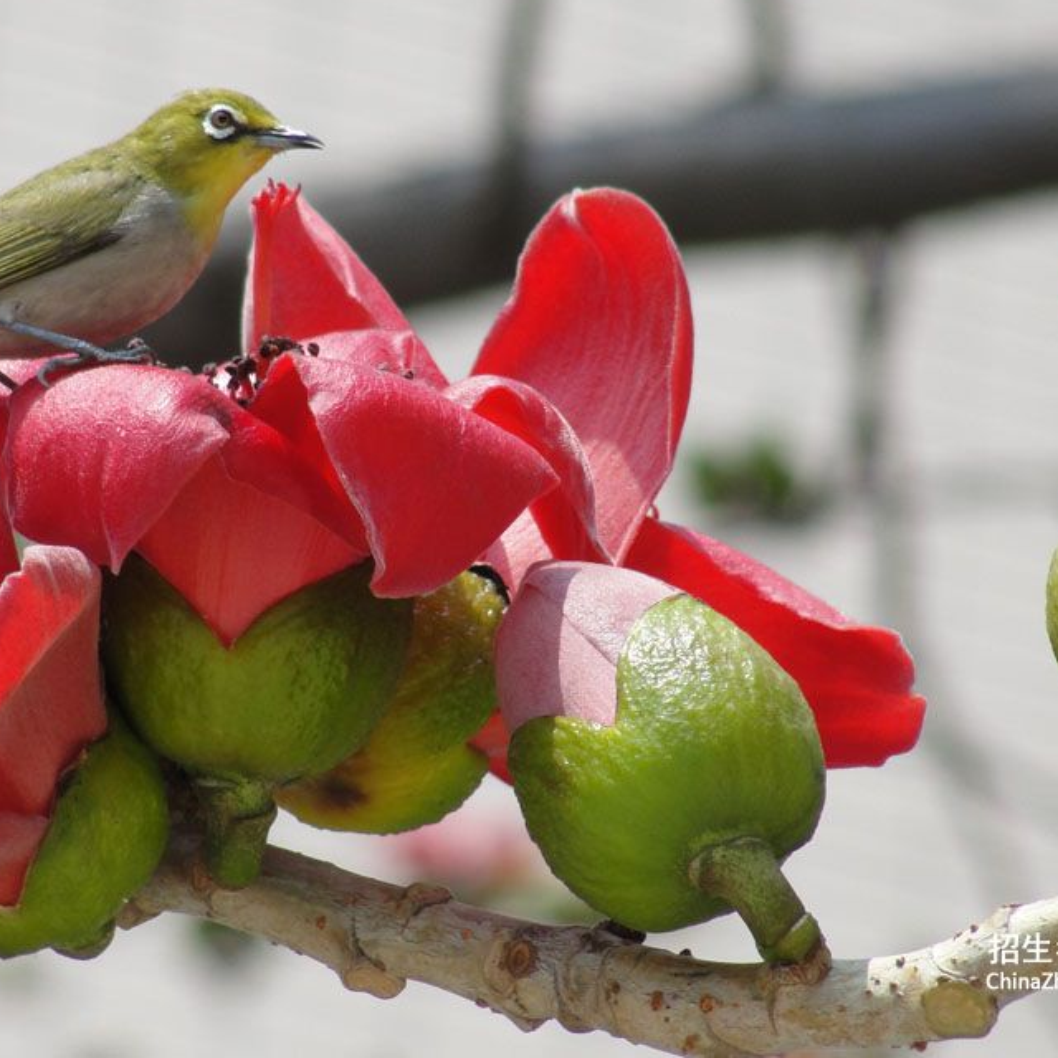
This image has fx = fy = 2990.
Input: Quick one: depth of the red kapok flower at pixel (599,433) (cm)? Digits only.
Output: 46.7
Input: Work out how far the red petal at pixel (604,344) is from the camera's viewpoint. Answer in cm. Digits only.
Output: 47.5
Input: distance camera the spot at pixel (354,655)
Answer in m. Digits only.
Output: 0.424
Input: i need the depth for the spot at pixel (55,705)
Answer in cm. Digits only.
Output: 41.1
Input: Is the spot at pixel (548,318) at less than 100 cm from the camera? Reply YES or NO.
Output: YES
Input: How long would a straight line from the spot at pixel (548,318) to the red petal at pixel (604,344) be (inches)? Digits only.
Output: 0.5
